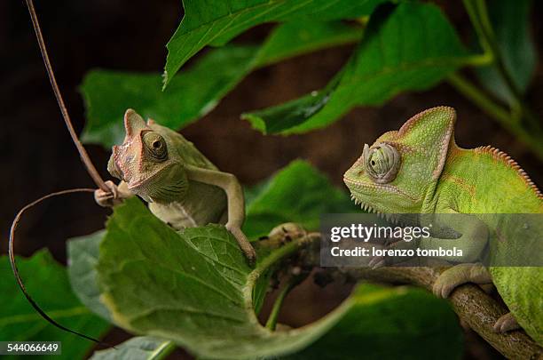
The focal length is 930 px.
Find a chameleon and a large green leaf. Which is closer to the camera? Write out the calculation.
Chameleon: at (174, 180), depth: about 31.2 cm
Large green leaf: at (195, 79), depth: about 45.9 cm
Compare the depths: 31.2 < 45.9
Closer: chameleon
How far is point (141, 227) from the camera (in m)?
0.264
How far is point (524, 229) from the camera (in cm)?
28.4
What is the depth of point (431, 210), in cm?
29.7
